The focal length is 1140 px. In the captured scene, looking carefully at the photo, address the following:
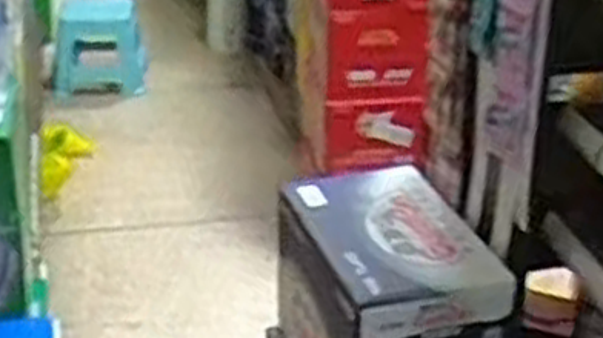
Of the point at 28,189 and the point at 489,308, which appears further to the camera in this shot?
the point at 28,189

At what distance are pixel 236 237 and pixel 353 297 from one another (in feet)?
3.569

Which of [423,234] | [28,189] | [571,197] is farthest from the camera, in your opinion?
[28,189]

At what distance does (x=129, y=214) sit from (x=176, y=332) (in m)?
0.447

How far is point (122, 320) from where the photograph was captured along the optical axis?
2355mm

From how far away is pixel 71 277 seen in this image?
8.042ft

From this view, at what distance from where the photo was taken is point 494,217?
1623 millimetres

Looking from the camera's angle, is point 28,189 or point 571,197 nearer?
point 571,197

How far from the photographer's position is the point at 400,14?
82.62 inches

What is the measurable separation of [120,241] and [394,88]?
0.743 m

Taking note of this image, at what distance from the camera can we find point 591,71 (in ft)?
4.879

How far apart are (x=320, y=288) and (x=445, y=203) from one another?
236 mm

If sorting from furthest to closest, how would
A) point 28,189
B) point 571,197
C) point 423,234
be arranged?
point 28,189, point 423,234, point 571,197

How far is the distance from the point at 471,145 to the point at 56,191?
1.307 metres

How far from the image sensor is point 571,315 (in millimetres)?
1900

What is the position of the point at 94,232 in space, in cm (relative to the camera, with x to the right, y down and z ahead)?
(-47.4, 14.6, 259.7)

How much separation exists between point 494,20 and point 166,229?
1.350 m

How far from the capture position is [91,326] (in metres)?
2.315

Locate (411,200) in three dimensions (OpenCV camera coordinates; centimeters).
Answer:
(16.4, 4.7, 171.2)

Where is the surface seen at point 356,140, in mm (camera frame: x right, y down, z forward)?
(114, -60, 2376)

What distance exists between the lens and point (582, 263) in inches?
62.40

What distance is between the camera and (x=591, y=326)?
164.4 centimetres
